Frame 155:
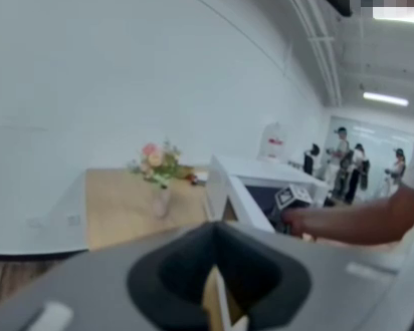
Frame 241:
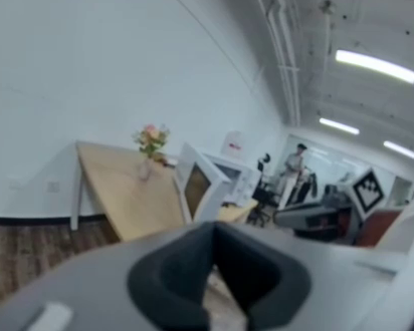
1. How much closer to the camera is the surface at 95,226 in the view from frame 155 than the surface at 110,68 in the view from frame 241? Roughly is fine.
15 inches
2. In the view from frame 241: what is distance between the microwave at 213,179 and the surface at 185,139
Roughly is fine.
approx. 49 inches
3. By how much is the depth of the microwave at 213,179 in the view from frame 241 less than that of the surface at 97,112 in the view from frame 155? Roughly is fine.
11 inches
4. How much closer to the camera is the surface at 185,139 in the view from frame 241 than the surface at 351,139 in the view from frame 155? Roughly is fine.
61 inches
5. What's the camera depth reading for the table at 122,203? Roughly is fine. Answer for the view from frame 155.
approx. 23 inches
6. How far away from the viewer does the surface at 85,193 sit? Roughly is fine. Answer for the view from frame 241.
approx. 40 inches
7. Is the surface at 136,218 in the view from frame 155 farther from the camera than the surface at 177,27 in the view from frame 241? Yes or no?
no
